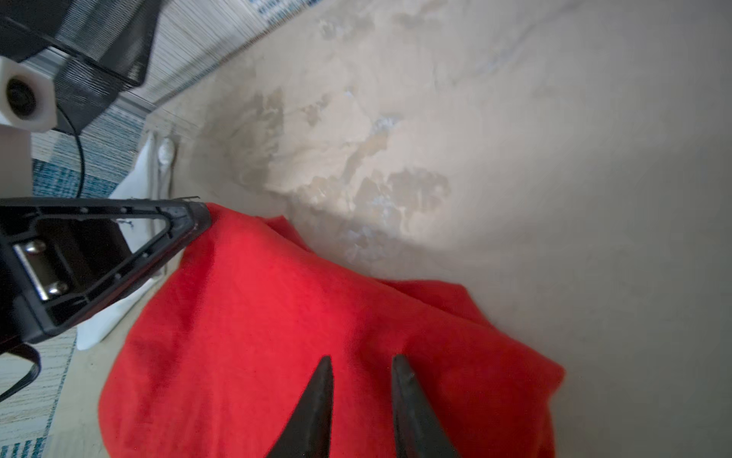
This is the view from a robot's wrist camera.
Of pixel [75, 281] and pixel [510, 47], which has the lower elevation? Pixel [510, 47]
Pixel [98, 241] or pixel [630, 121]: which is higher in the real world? Pixel [98, 241]
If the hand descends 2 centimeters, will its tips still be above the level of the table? Yes
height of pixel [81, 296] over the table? 9.4 centimeters
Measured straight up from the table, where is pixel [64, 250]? 10.4 centimeters
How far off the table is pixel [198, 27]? 3.3 centimeters
